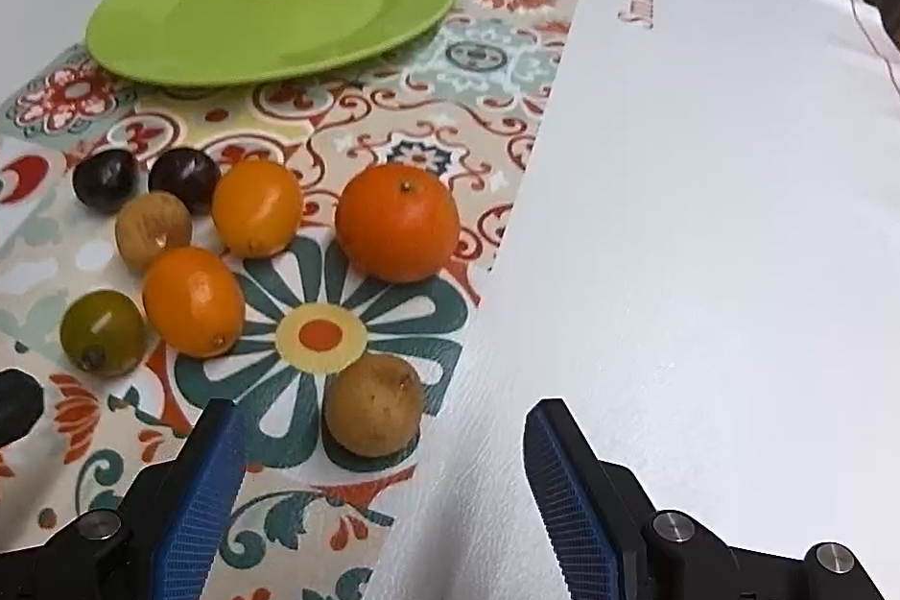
(1) How far does the brown round fruit at (374,401) lie from the point of view of this shot, in cm? Tell me briefly.
Solution: 14.6 centimetres, roughly.
(2) camera to the green plate distance pls
(Unit: cm) Tell me briefly.
Solution: Depth: 32.4 centimetres.
(3) Not the length, the width: how wide is the brown round fruit at (374,401), in cm? Tell me briefly.
Solution: Looks like 2.6 centimetres.
